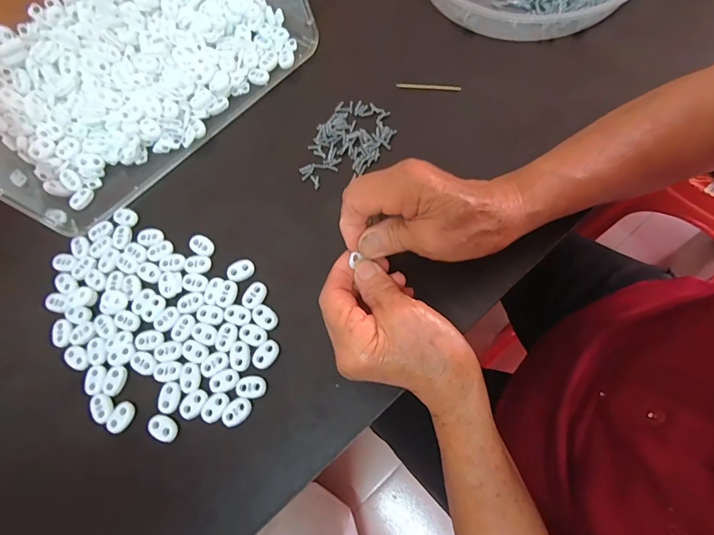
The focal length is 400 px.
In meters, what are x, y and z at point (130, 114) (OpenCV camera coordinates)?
(-0.206, -0.139, 0.367)

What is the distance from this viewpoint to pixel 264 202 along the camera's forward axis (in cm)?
34.5

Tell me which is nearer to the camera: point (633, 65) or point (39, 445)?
point (39, 445)

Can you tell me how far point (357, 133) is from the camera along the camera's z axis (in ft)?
1.18

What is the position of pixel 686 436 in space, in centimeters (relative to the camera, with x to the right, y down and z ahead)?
(19.7, 10.1, 23.4)

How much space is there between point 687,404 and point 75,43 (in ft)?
1.83

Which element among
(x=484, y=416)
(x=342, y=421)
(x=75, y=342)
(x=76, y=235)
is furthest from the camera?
(x=76, y=235)

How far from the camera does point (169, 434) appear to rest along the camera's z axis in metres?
0.29

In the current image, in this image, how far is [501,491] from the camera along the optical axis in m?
0.24

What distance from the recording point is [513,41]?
0.37 metres

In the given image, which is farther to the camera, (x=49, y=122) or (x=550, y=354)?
(x=550, y=354)

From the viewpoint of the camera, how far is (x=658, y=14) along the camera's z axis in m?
0.36

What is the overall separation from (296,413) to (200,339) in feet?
0.32

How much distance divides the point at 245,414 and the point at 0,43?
15.20 inches

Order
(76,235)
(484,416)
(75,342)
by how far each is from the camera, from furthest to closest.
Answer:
(76,235), (75,342), (484,416)

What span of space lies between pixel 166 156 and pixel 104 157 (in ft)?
0.19

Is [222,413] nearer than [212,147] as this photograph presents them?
Yes

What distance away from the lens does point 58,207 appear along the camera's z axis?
375 millimetres

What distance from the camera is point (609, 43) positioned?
14.57 inches

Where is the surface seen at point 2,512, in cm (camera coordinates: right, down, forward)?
(-25.6, 17.7, 29.0)

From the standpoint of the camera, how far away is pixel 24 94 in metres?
0.37

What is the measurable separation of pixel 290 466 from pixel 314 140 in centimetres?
27.1

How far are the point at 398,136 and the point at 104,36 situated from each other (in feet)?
0.94
